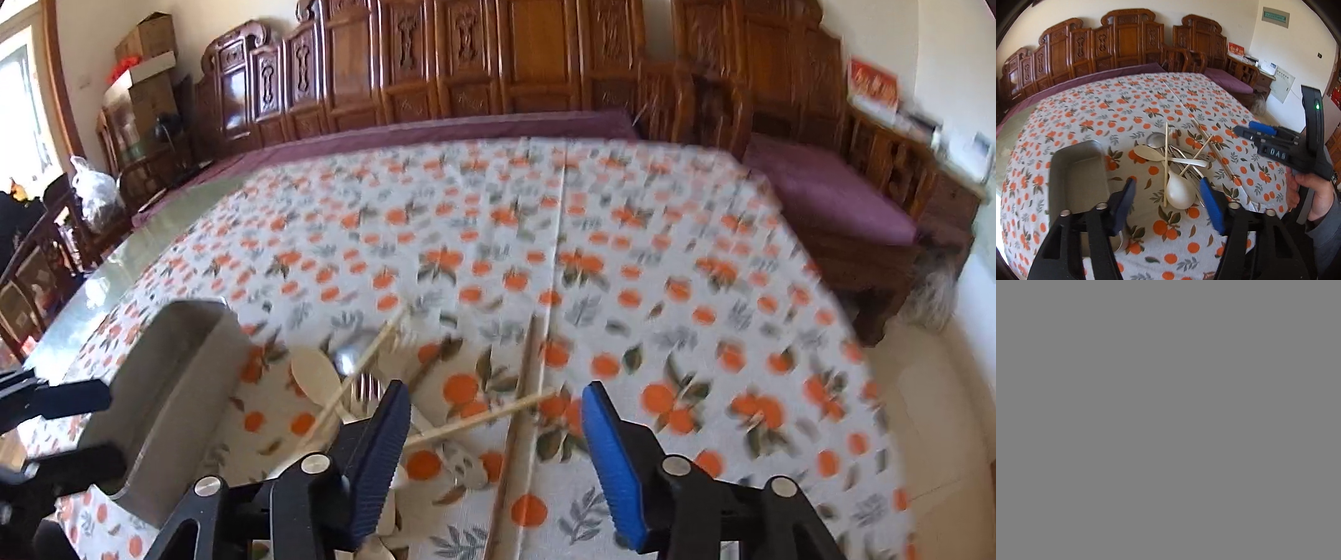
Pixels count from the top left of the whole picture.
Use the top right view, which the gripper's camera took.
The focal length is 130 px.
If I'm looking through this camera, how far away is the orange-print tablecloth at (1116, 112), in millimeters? 386 mm
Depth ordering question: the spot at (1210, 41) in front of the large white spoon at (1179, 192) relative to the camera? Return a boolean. false
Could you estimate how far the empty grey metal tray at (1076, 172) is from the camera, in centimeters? 23.5 cm
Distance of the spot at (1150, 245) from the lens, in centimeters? 17.2 cm
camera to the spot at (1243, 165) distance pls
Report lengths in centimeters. 29.8 cm
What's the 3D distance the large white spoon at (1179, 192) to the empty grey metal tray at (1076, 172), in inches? 8.8 in
